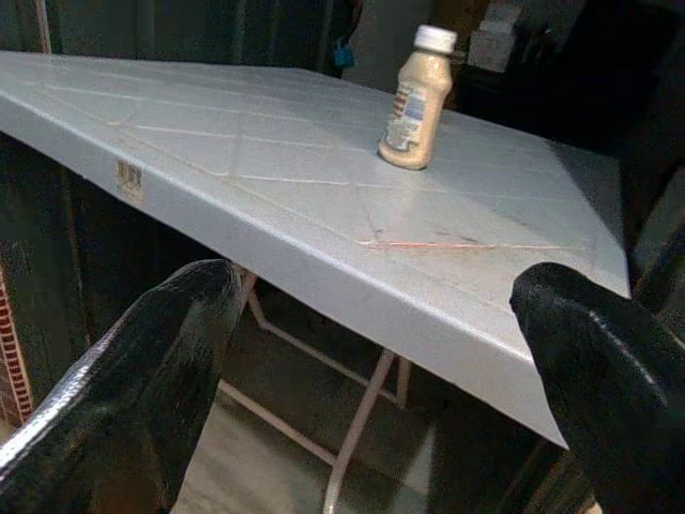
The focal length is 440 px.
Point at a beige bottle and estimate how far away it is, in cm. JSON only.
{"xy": [424, 79], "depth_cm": 42.8}
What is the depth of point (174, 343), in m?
0.07
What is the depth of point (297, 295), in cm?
28.3
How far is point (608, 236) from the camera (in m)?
0.42
